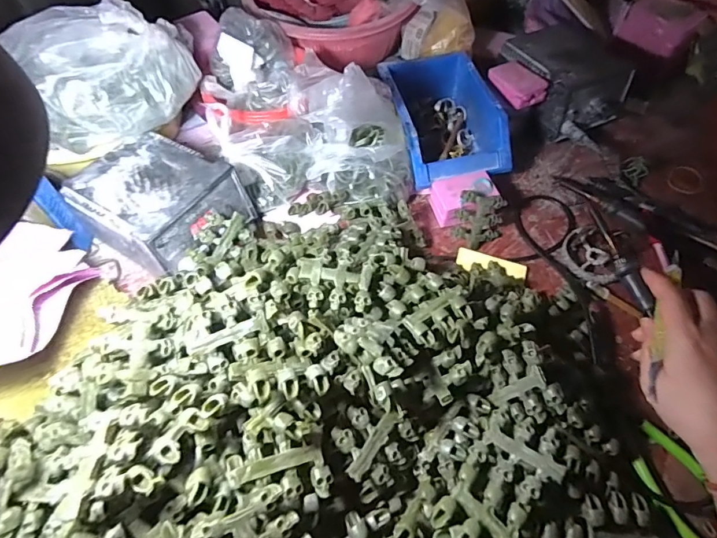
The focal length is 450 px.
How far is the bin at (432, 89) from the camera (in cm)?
57.8
